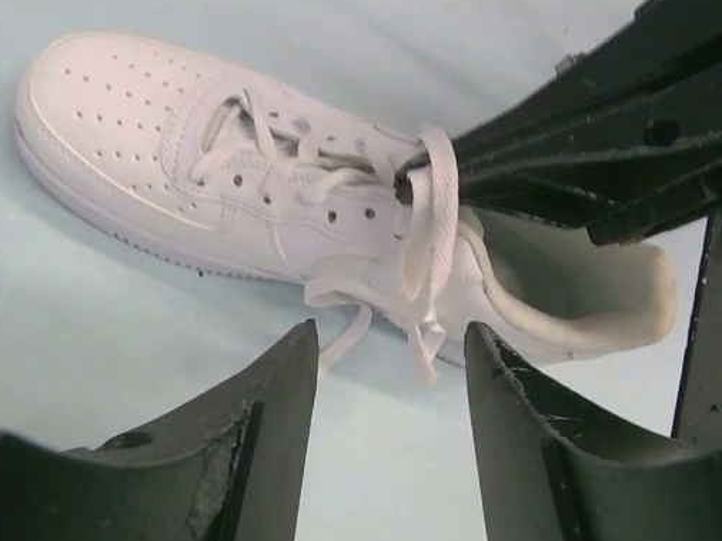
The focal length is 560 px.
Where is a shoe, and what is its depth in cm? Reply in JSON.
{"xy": [193, 157], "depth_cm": 20.8}
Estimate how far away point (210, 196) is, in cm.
21.2
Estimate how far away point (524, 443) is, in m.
0.084
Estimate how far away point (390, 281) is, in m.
0.208
